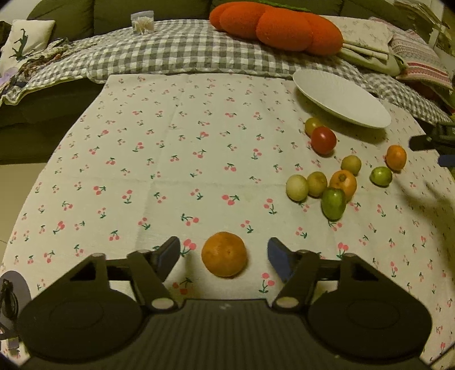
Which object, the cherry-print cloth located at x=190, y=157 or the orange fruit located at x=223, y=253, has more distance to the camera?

the cherry-print cloth

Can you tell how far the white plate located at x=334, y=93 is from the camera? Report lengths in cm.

approx. 38.0 cm

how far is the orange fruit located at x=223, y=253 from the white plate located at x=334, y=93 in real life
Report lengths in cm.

approx. 41.7 cm

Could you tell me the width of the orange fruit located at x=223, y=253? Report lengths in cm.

approx. 3.5 cm

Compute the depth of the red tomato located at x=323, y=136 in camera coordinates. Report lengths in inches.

approx. 10.1 in

